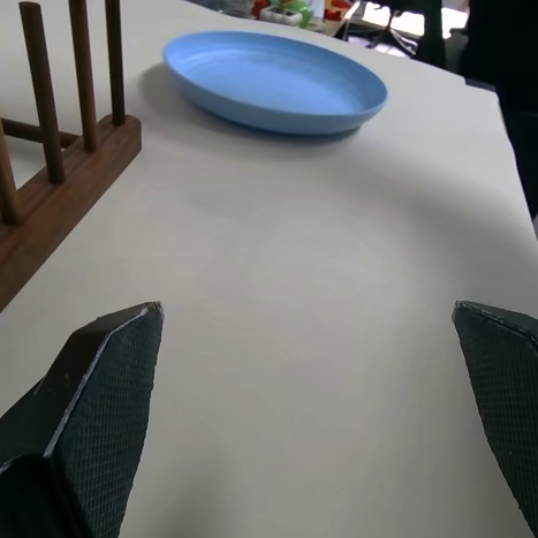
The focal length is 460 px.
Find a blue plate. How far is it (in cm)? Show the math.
Location: (263, 81)
Edge pixels: (165, 59), (380, 107)
Size in pixels = √((380 − 165)² + (107 − 59)²) = 220 px
Actual size ≈ 18.7 cm
Depth = focal length × actual size / size in pixels = 460 × 18.7 / 220 = 39.1 cm
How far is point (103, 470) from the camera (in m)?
0.068
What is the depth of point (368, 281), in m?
0.237
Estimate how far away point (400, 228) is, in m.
0.281
